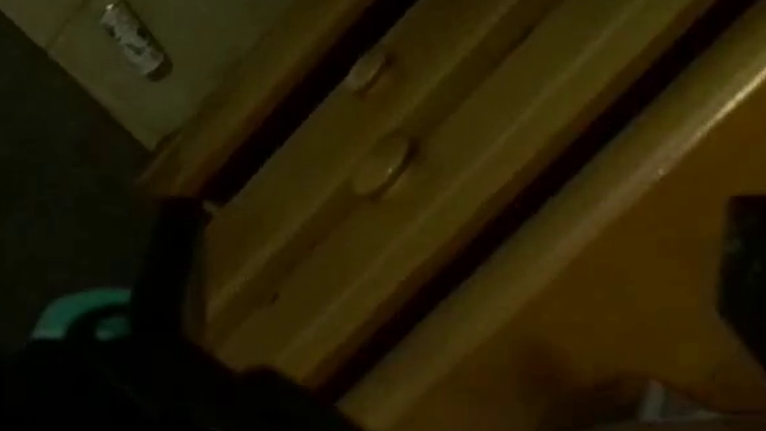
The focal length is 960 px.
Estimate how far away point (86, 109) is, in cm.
124.2
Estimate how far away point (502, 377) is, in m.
0.38
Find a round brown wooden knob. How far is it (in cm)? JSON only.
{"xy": [386, 162], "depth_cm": 54.2}
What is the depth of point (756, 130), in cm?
35.3
